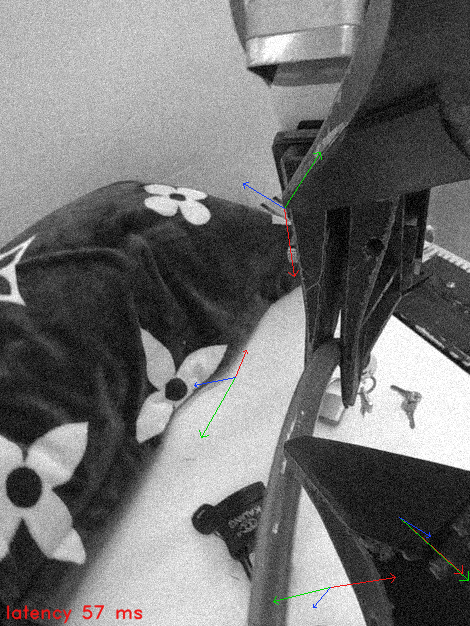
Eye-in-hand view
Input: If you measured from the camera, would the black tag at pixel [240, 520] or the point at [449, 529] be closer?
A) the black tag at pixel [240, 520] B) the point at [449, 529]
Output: B
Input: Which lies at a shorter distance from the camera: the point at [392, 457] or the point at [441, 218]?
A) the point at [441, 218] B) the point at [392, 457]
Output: B
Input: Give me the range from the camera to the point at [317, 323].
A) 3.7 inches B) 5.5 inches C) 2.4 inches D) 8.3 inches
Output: D
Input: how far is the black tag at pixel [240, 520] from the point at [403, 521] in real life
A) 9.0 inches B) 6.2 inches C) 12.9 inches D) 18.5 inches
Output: C
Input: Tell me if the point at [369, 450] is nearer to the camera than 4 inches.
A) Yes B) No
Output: B
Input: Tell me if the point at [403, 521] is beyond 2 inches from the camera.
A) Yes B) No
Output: A
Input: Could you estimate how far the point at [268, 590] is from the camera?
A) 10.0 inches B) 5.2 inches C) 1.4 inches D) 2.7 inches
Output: B
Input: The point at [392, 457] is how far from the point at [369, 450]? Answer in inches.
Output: 0.3 inches
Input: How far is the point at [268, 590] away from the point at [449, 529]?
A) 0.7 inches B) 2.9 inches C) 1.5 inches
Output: B
